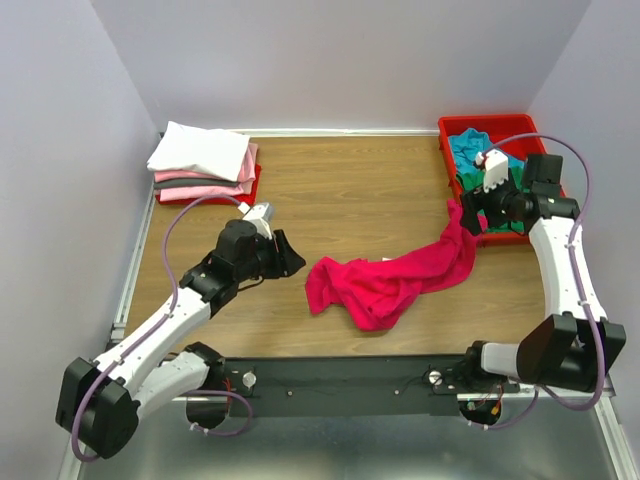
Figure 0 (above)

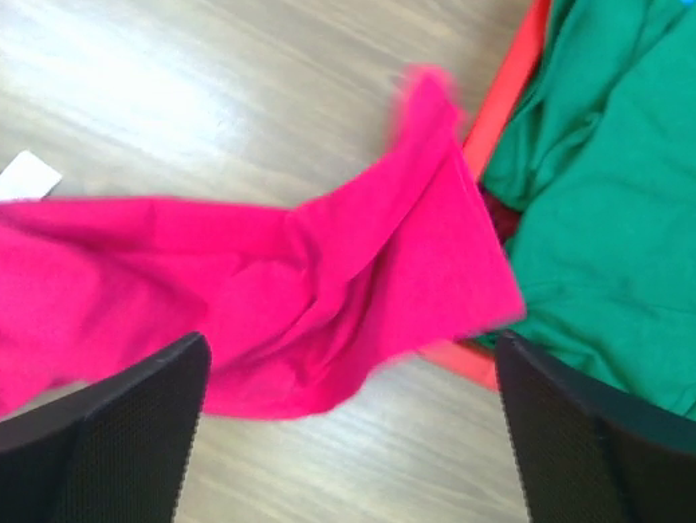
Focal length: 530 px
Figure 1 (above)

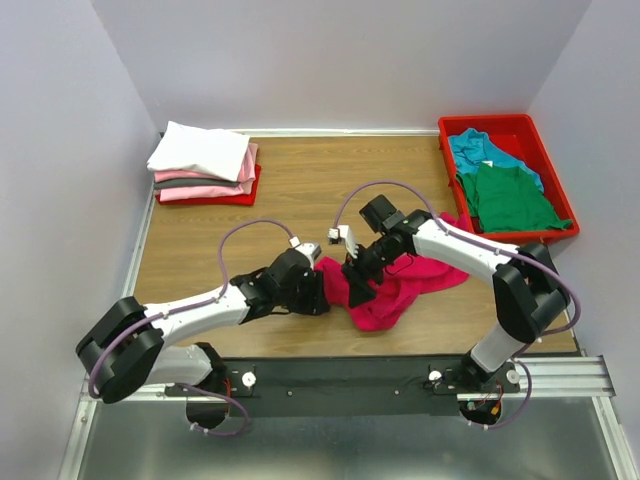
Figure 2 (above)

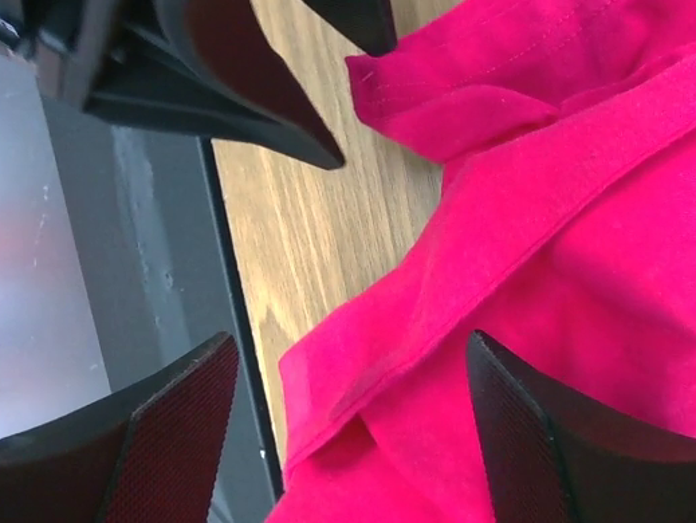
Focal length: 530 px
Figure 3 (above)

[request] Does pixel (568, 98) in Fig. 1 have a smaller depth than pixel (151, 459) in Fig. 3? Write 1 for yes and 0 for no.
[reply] 0
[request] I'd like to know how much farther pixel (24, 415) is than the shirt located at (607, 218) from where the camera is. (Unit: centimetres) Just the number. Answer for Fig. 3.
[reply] 29.8
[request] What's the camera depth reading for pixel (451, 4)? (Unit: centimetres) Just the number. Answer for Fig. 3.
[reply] 19.6
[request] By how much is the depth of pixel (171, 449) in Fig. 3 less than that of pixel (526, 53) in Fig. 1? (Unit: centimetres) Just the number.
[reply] 14.4
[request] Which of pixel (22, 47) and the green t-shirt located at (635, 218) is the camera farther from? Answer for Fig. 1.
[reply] pixel (22, 47)
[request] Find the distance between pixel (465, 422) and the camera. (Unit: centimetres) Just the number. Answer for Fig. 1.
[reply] 33.5
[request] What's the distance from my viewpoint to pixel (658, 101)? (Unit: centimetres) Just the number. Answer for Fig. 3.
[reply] 11.9
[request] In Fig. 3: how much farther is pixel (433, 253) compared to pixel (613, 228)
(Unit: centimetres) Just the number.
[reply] 2.2
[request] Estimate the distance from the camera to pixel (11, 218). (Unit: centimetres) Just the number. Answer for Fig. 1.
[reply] 29.1
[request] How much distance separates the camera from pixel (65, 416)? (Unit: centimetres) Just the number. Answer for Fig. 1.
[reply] 9.0
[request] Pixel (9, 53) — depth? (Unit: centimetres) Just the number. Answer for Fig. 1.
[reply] 30.9
